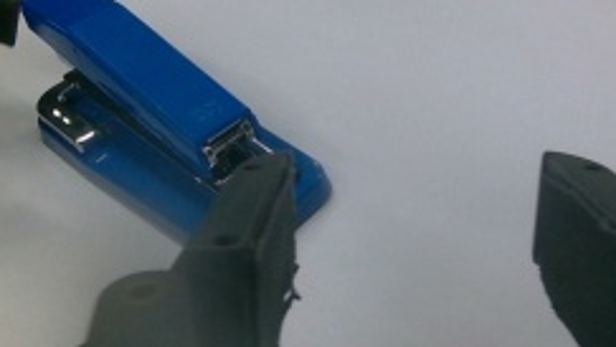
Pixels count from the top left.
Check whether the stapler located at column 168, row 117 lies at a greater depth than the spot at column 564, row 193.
yes
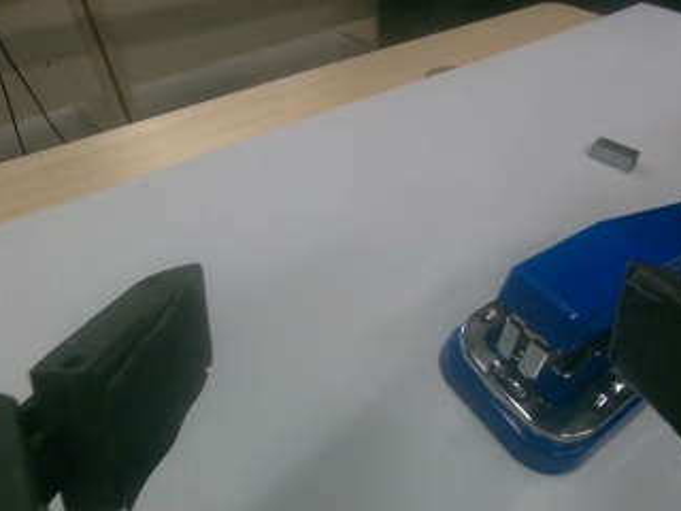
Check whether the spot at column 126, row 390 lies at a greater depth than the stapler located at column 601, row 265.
no
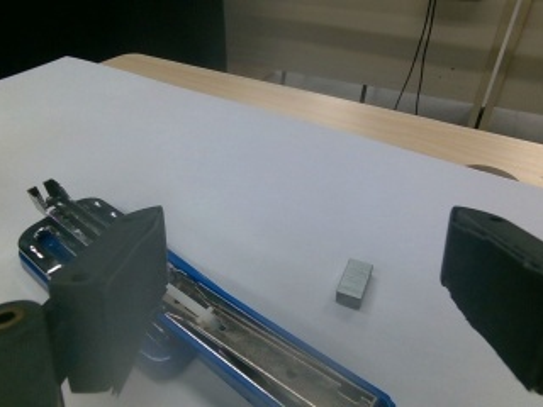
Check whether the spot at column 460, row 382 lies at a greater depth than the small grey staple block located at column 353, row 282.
no
